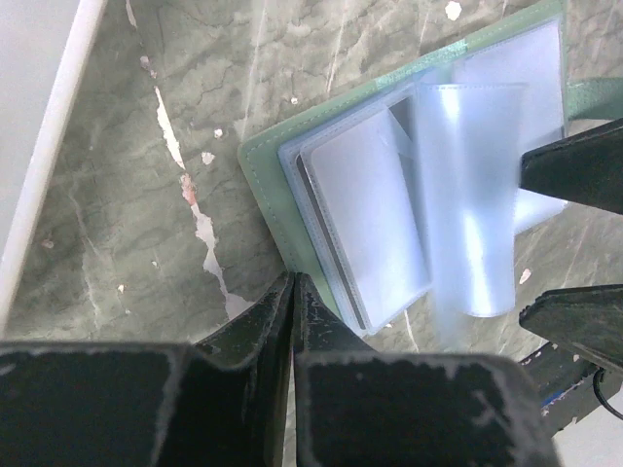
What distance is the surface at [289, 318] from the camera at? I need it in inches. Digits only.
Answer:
4.2
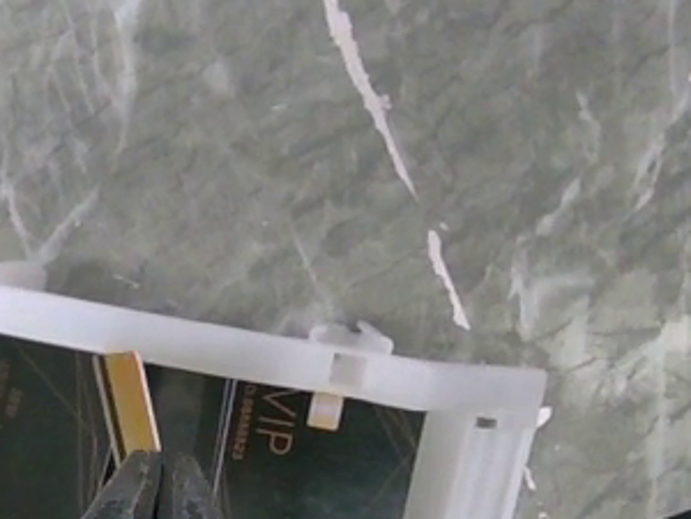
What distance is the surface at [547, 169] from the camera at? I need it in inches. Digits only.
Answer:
10.8
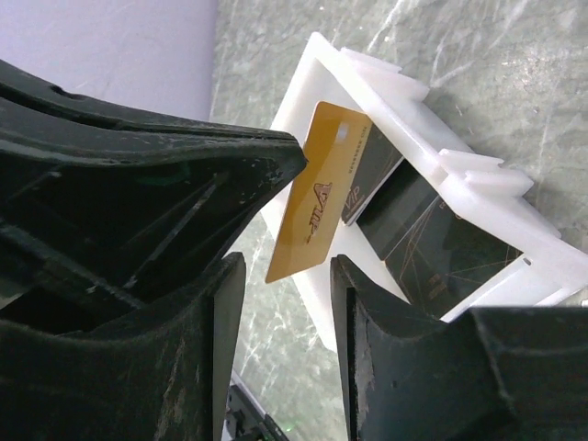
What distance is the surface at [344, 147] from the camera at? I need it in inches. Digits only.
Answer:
6.6
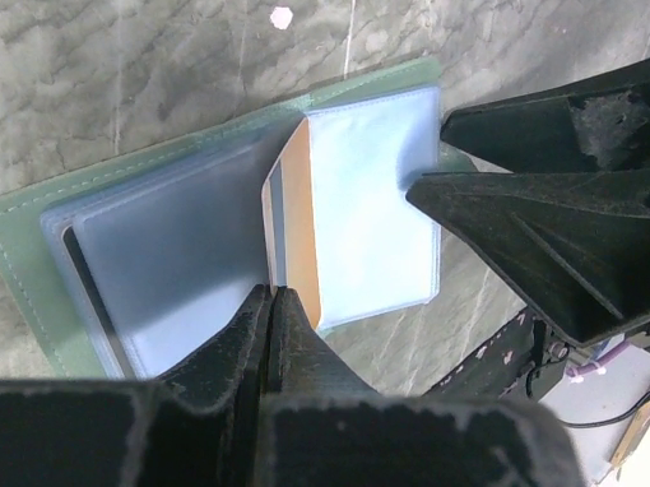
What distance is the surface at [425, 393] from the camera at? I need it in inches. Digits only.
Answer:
11.7
